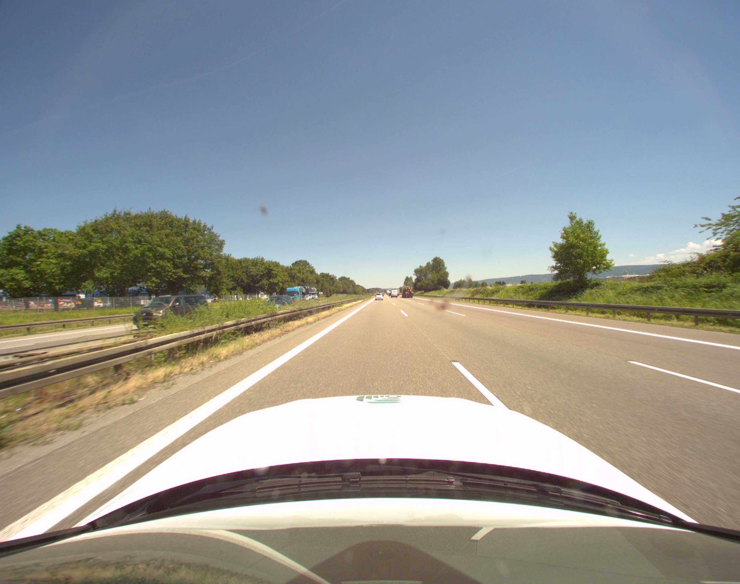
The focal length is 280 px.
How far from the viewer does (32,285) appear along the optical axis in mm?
45450

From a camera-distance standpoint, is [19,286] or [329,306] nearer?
[329,306]

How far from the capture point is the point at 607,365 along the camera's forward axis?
5.58 metres

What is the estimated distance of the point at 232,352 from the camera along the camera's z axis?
288 inches

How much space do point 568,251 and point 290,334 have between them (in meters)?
24.1

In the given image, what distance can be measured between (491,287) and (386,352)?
4318 centimetres

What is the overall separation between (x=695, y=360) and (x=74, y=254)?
5628 centimetres

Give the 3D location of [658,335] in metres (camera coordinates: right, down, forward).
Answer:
(9.33, 1.47, 9.12)

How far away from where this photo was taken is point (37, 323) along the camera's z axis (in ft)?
73.1

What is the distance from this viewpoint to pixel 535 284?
31.5 m

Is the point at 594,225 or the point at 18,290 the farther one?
the point at 18,290

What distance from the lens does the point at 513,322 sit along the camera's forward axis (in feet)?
44.2

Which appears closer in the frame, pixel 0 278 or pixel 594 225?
pixel 594 225

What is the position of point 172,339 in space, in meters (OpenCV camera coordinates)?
(-4.49, 1.07, 6.11)

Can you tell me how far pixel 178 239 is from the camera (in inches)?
1968

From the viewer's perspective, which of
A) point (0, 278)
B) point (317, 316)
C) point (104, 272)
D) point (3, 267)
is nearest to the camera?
point (317, 316)

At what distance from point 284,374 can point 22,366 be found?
135 inches

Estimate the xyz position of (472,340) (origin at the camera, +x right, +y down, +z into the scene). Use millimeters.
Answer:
(3067, 1547, 8687)

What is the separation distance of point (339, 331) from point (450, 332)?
169 inches

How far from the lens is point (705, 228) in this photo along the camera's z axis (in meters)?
22.1

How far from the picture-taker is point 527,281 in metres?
33.5

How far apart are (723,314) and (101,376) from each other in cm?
1849

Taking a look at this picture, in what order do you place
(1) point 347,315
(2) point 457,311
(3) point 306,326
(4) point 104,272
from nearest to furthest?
(3) point 306,326
(1) point 347,315
(2) point 457,311
(4) point 104,272
